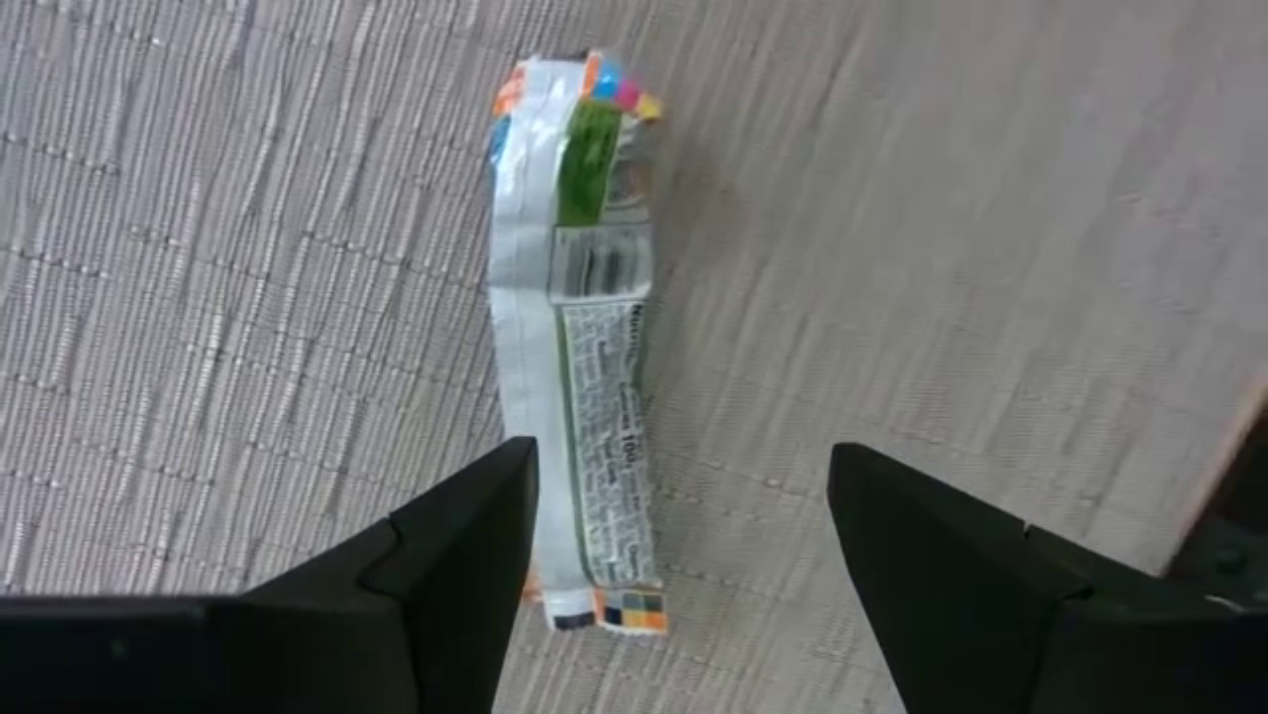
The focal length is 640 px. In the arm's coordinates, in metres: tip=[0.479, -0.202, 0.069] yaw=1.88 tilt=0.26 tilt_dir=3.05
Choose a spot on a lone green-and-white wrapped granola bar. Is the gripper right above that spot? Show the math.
Lone green-and-white wrapped granola bar: at (579, 338)
Going straight down, the gripper lands at: (652, 407)
Gap right in the image ≈ -0.020 m
Gap up in the image ≈ 0.021 m
Image right, in the arm's axes = (cos(yaw), sin(yaw)) = (cos(1.88), sin(1.88)) = (-0.304, 0.953)
Image up, in the arm's axes = (-sin(yaw), cos(yaw)) = (-0.953, -0.304)
Move = gap right × image right + gap up × image up = -0.020 × (-0.304, 0.953) + 0.021 × (-0.953, -0.304) = (-0.014, -0.025) m
New position = tip + move = (0.479, -0.202) + (-0.014, -0.025) = (0.465, -0.227) m
Distance to move = √((-0.014)² + (-0.025)²) = 0.029 m
Lined up (within 0.02 m)? 0.029 ≥ 0.02, so no
